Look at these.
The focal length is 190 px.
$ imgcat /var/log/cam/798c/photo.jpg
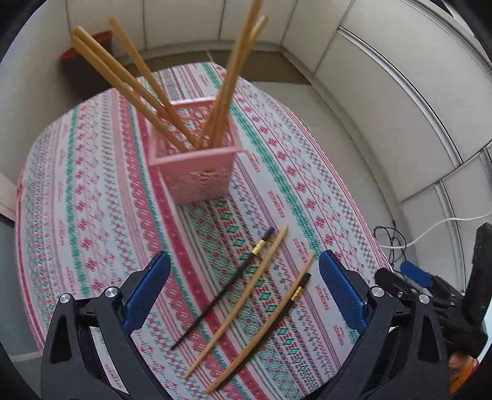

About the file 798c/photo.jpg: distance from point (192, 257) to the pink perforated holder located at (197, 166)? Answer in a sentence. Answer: It's about 109 mm.
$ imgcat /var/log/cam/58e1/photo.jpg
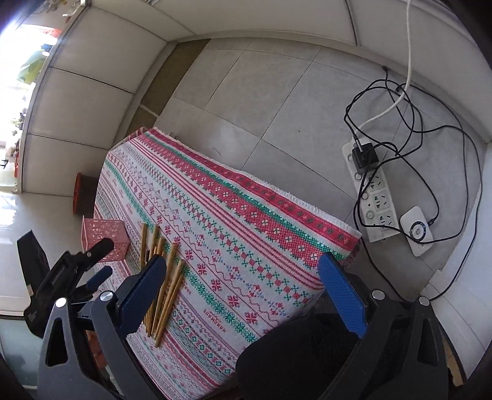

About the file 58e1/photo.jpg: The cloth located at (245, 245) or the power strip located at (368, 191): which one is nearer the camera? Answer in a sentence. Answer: That's the cloth.
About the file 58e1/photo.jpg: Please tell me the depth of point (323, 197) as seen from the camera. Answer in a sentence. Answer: It's 400 mm away.
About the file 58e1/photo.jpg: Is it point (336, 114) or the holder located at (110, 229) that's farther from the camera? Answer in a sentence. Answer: Point (336, 114) is further.
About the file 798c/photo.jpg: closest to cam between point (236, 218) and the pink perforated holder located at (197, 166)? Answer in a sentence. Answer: The closer one is the pink perforated holder located at (197, 166).
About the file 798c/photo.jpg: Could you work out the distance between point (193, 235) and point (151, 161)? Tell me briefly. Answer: Roughly 111 mm.
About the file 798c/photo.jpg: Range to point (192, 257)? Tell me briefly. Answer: Somewhere near 208 mm.
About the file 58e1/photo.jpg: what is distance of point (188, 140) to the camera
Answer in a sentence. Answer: I'd estimate 669 mm.
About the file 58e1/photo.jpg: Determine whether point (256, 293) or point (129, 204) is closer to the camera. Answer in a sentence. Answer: I'd say point (256, 293).
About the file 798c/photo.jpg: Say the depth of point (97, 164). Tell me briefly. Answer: Somewhere near 223 mm.
